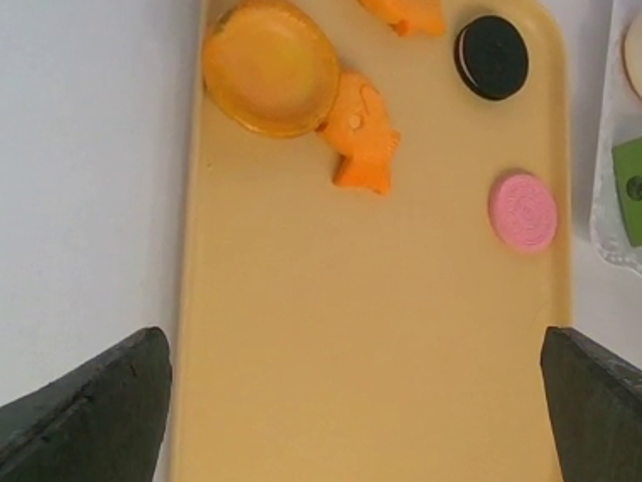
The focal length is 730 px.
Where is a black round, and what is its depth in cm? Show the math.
Pixel: (490, 56)
Edges: (491, 16), (491, 100)
Size in pixels = 100 − 16 = 84 px
Physical size ≈ 4.8 cm
Distance from the camera = focal length × physical size / size in pixels = 730 × 4.8 / 84 = 41.7 cm
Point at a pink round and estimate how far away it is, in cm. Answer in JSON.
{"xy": [522, 210], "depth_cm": 40.8}
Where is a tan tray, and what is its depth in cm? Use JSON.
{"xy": [370, 423], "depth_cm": 34.8}
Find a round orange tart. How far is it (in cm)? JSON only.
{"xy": [271, 65], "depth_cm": 32.1}
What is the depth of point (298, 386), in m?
0.331
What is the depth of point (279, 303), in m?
0.332
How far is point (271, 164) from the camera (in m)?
0.338
